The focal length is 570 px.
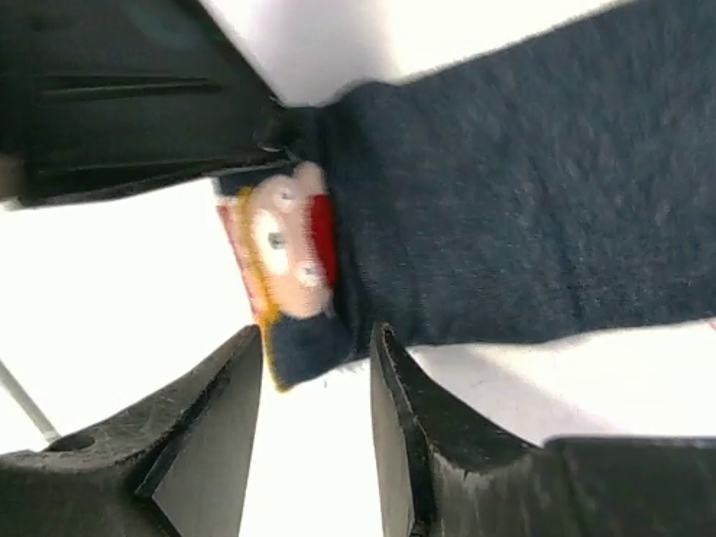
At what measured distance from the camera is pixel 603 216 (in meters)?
0.150

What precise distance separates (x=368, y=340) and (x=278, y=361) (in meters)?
0.029

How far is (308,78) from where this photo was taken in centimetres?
18.8

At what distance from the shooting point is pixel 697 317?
147 millimetres

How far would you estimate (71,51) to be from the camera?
11.1 cm

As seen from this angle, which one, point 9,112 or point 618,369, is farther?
point 618,369

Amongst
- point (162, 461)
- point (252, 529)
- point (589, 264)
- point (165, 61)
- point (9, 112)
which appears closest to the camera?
point (162, 461)

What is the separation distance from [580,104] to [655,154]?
2.3 centimetres

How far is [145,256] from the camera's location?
0.228 m

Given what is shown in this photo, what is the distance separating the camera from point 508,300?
165 millimetres

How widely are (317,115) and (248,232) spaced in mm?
45

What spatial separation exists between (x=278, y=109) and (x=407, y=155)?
0.041 meters

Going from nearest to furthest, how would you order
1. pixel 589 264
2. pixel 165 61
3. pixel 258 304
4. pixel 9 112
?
pixel 9 112 → pixel 165 61 → pixel 589 264 → pixel 258 304

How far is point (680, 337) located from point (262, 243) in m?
0.117

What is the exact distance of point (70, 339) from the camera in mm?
253

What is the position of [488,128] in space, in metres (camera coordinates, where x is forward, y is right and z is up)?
(0.163, 0.037, 0.040)

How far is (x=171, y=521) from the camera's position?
7.3 cm

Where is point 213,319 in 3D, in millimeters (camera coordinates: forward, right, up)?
(216, -56, -19)

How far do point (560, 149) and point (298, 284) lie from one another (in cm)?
8.2

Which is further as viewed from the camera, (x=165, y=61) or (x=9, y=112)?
(x=165, y=61)

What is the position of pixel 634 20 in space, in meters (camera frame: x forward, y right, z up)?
(0.145, 0.069, 0.062)

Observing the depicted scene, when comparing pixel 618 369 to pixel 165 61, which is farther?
pixel 618 369

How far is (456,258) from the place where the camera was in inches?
6.64
